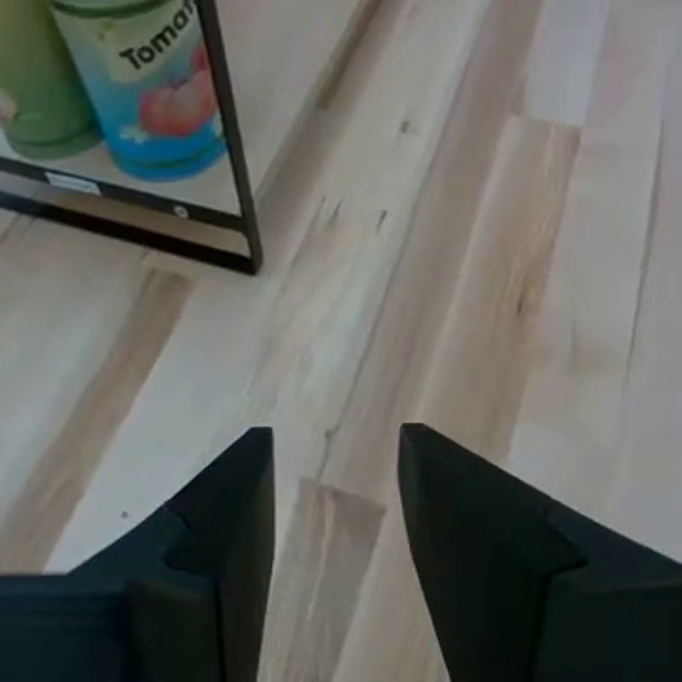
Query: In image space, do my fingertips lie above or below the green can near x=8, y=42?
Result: below
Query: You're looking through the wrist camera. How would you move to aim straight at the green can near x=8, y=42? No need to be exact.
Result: 134 mm to the left; 90 mm up
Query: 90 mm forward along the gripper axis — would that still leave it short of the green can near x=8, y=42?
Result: yes
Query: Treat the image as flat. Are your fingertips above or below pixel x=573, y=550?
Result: above
